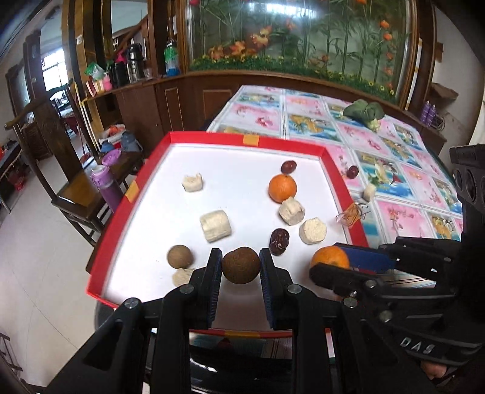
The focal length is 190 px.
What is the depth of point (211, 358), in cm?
11.3
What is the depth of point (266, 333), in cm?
10.7
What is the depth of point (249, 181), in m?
0.243
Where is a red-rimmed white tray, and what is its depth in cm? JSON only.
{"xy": [157, 216], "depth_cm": 19.7}
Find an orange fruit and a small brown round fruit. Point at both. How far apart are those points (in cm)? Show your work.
Orange fruit: pixel (282, 188), depth ≈ 20.2 cm
Small brown round fruit: pixel (239, 263), depth ≈ 10.7 cm
Difference across the image ≈ 7.0 cm
Depth difference = 20.2 - 10.7 = 9.5 cm
Distance = √(difference across the image² + depth difference²) = √(7.0² + 9.5²) = 11.8 cm
